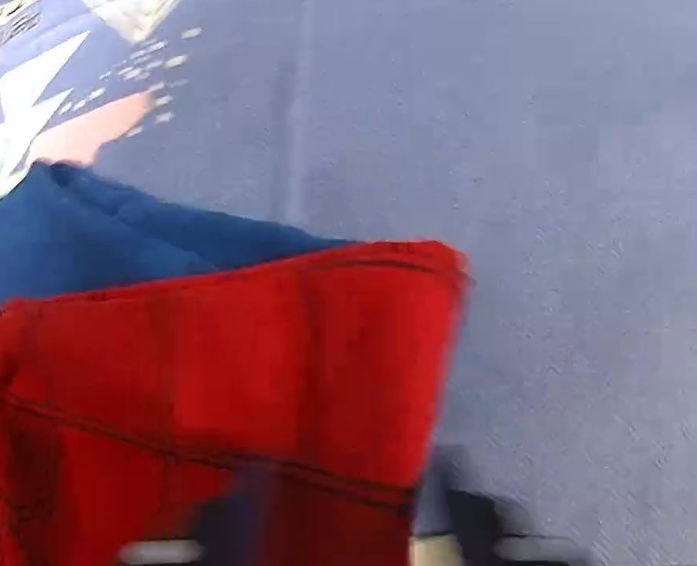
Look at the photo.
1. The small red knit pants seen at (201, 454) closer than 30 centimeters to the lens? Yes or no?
Yes.
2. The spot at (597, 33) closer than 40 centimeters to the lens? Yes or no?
Yes.
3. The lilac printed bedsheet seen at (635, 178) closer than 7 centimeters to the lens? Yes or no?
No.
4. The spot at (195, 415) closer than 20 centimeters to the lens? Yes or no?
Yes.
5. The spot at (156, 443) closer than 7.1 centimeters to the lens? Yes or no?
No.
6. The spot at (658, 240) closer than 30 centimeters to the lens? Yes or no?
Yes.
